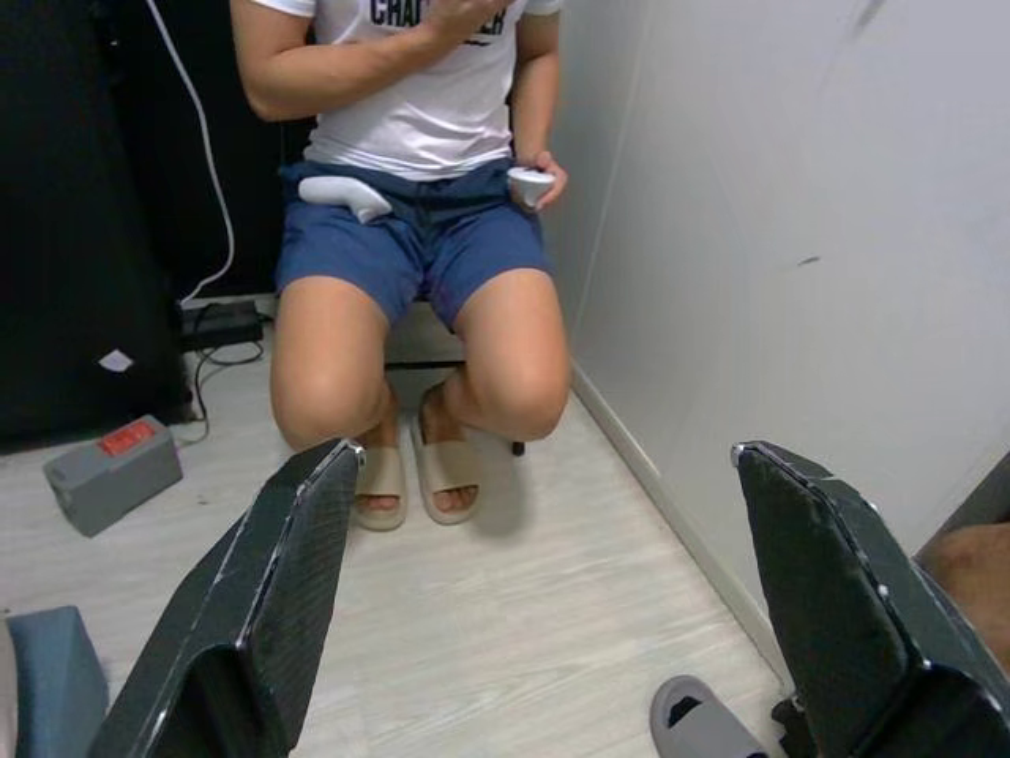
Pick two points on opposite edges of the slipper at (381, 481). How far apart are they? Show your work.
Actual span ≈ 14.1 cm
Endpoints: (381, 447), (381, 529)
Span in the image = 529 - 447 = 82 px
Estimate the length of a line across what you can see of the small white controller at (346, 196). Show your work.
Actual span ≈ 12.2 cm
Endpoints: (304, 180), (388, 212)
Span in the image = sqrt((388 - 304)^2 + (212 - 180)^2) = 90 px
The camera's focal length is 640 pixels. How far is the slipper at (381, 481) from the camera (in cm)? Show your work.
Distance = focal length * actual span / span in the image = 640 * 14.1 / 82 = 110.0 cm
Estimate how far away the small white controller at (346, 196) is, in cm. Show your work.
Distance = focal length * actual span / span in the image = 640 * 12.2 / 90 = 86.8 cm
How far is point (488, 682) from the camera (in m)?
0.916
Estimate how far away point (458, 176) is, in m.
0.934
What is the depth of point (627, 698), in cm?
92.7
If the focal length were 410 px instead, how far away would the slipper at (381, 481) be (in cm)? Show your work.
Distance = focal length * actual span / span in the image = 410 * 14.1 / 82 = 70.5 cm
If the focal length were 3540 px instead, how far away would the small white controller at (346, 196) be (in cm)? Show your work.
Distance = focal length * actual span / span in the image = 3540 * 12.2 / 90 = 479.9 cm
